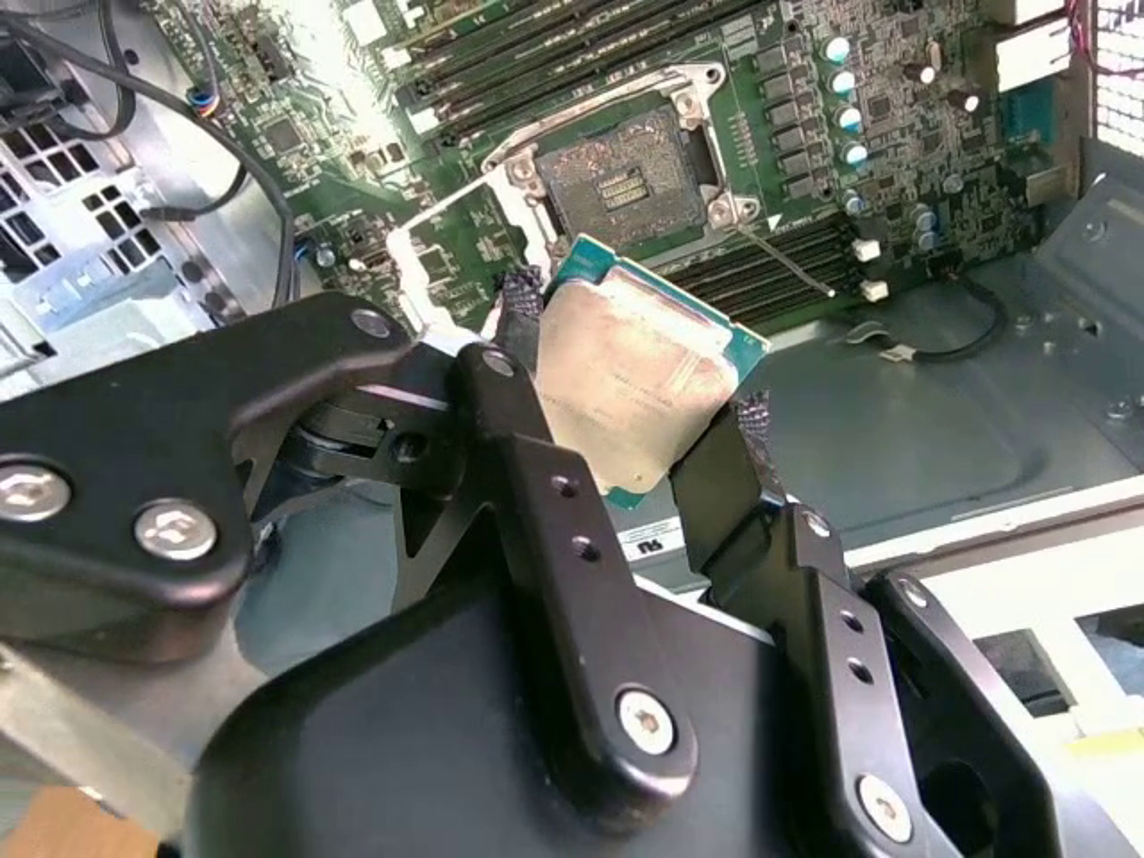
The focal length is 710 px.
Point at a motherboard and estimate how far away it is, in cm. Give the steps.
Location: (783, 156)
Endpoints: (267, 166), (1050, 166)
Size in pixels = 1050 - 267 = 783 px
Real size ~ 31.2 cm
Distance = focal length * real size / size in pixels = 710 * 31.2 / 783 = 28.3 cm
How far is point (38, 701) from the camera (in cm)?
5.7
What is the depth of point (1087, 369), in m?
0.237
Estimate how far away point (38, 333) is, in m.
0.254
